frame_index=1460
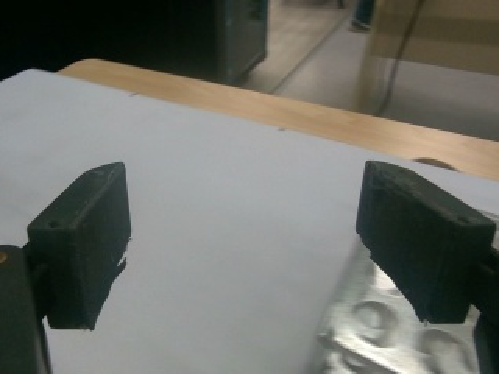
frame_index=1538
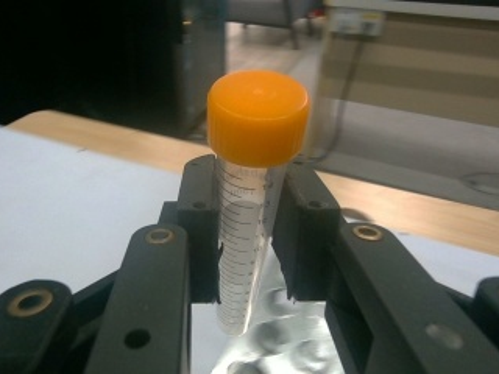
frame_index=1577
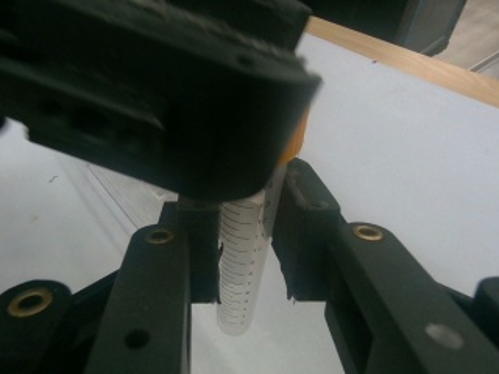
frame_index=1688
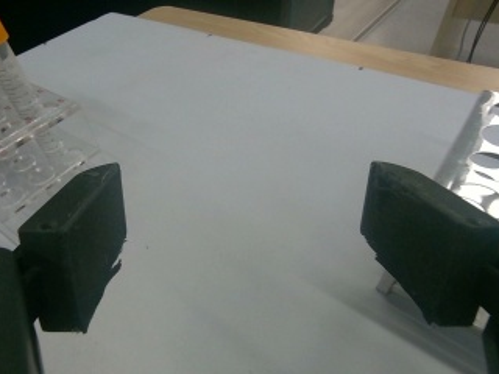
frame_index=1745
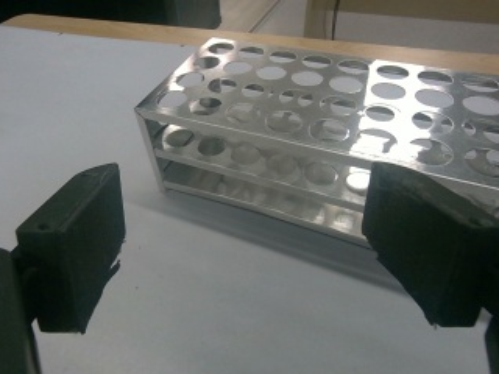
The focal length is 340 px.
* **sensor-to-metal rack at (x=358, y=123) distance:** 17.8 cm
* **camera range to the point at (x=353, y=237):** 20.2 cm
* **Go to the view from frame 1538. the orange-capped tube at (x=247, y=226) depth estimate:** 7.8 cm
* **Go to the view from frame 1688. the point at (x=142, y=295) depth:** 19.3 cm
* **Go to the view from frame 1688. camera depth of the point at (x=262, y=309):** 18.7 cm
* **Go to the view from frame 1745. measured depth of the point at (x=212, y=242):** 21.7 cm
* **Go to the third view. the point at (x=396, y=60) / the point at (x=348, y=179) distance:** 26.9 cm
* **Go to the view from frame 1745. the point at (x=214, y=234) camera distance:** 22.1 cm
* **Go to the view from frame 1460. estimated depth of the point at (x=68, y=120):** 37.3 cm
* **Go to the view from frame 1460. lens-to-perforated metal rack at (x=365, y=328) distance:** 13.2 cm
